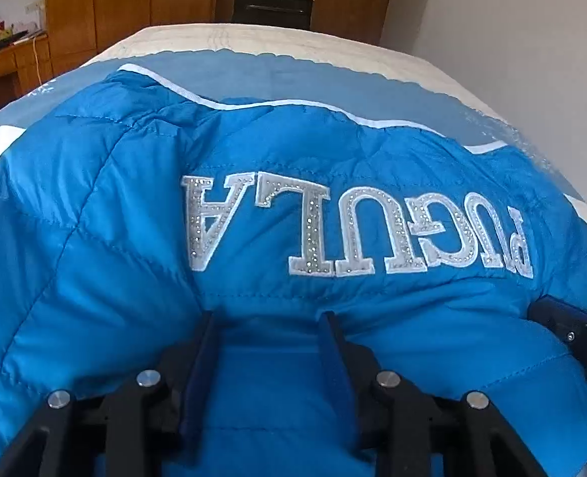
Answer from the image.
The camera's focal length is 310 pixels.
farther from camera (the blue puffer jacket at (91, 245) vs the bed at (267, 44)) ... The bed.
farther from camera (point (238, 335) vs point (324, 215)) ... Point (324, 215).
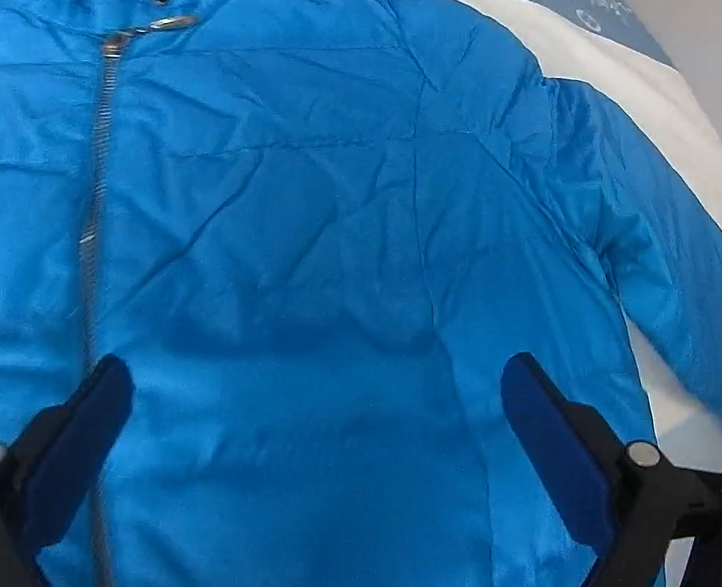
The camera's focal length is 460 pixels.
farther from camera (point (469, 106) vs the large blue padded jacket at (301, 223)) ... Point (469, 106).
farther from camera (point (666, 324) vs the zip at (96, 209)) ... Point (666, 324).
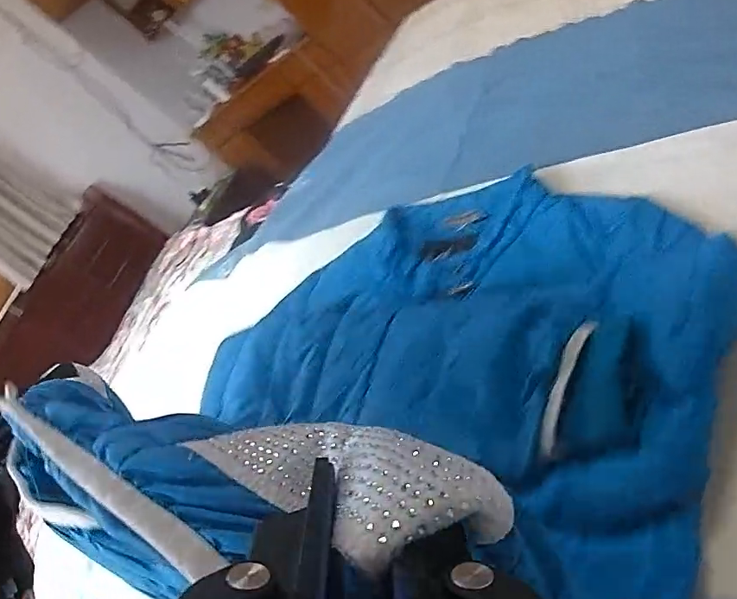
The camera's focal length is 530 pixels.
farther from camera (point (718, 357) vs the bright blue padded jacket at (487, 318)) ... The bright blue padded jacket at (487, 318).
farther from camera (point (629, 515) vs point (205, 56)) ... Point (205, 56).
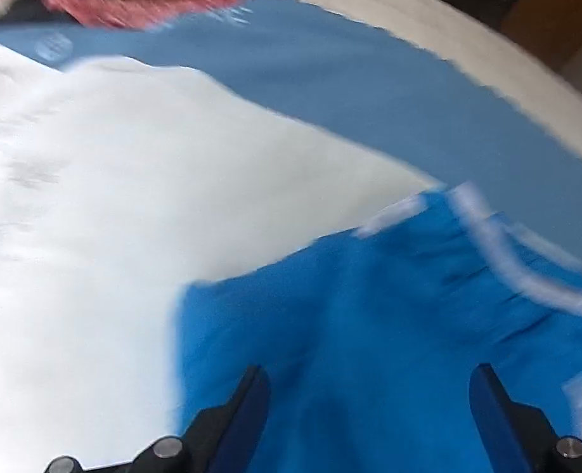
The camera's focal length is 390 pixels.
farther from camera (point (471, 94) vs point (282, 66)) ... Point (471, 94).
farther from camera (point (504, 310) vs point (303, 129)) ... Point (303, 129).
